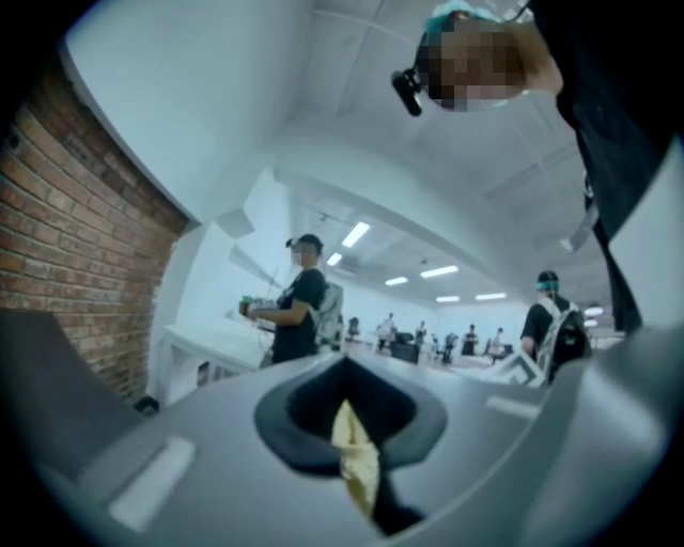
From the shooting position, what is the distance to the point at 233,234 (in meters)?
1.126

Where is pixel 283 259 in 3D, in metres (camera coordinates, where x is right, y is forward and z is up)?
(-1.458, 3.781, 0.370)

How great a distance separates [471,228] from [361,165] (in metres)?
1.549

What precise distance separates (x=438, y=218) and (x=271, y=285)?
3.265 metres

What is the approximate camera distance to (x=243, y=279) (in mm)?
2102

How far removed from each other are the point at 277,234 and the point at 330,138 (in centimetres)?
181.1

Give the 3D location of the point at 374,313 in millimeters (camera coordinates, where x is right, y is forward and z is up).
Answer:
(951, 4822, -1212)

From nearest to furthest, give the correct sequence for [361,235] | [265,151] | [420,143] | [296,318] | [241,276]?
1. [296,318]
2. [265,151]
3. [420,143]
4. [241,276]
5. [361,235]

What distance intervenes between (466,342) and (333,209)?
4.632 m

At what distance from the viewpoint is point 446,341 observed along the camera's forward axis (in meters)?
4.467

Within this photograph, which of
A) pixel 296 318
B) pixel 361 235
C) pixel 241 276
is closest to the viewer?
pixel 296 318

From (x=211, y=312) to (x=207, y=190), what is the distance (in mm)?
928

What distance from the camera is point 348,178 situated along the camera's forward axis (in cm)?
127.8

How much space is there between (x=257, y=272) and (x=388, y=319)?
12.781ft

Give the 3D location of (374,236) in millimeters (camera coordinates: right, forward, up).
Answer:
(688, 3492, 837)

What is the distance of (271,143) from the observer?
1137 mm

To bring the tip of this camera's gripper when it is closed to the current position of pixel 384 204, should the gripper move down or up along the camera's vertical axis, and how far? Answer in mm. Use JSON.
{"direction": "up", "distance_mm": 669}

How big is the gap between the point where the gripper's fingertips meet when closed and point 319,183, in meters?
1.395

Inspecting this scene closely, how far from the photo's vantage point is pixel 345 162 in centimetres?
130.1

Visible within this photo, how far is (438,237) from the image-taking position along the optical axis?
4.915 feet

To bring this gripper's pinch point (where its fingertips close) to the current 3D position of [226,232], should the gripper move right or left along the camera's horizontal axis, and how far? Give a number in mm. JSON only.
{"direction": "left", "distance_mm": 898}

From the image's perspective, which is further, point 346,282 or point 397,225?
point 346,282

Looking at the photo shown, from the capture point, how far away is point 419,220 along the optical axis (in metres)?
1.423

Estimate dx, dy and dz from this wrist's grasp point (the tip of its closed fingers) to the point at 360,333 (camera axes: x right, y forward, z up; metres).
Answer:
(0.501, 4.511, -1.729)

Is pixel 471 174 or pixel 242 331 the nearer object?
pixel 242 331

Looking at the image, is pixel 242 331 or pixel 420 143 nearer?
pixel 242 331

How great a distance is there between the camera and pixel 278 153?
114.0 cm
